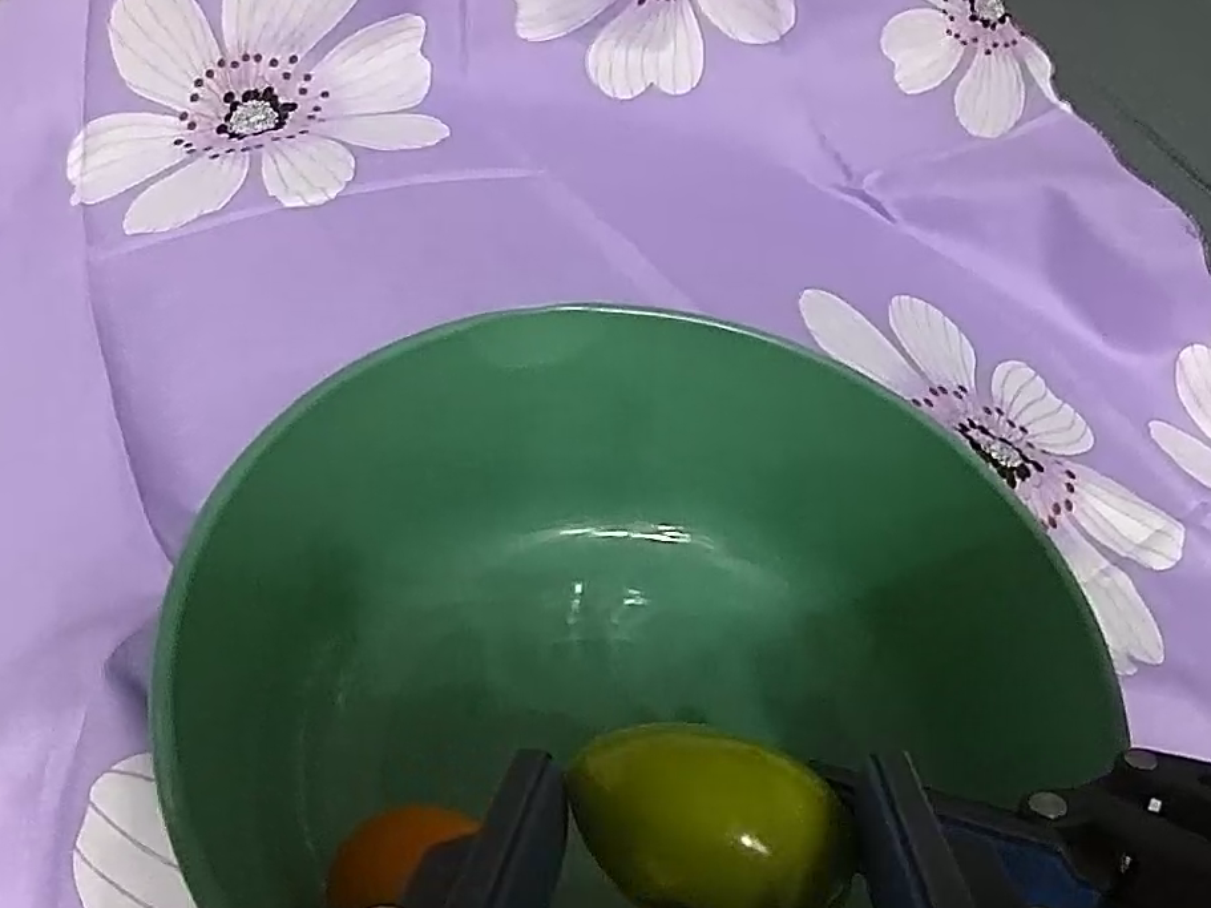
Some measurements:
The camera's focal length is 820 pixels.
Measured point to point, the green fruit near 701,818 and the orange fruit near 390,842 are 77 mm apart.
The longest side of the green fruit near 701,818 is approximately 41 mm.
Comparing how far the orange fruit near 390,842 and the green fruit near 701,818 are from the camera, the nearer is the green fruit.
The green bowl sits 230 mm from the camera.
